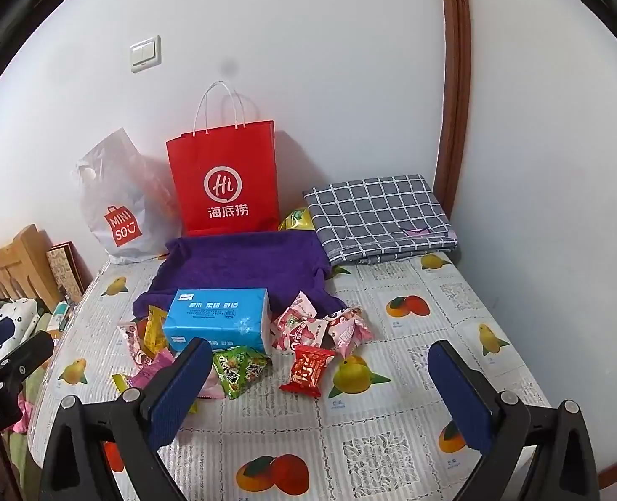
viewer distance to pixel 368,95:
559 millimeters
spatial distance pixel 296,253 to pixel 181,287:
253 millimeters
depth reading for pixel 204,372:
94 millimeters
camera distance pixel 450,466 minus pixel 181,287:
-286 millimeters
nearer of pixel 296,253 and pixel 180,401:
Pixel 180,401
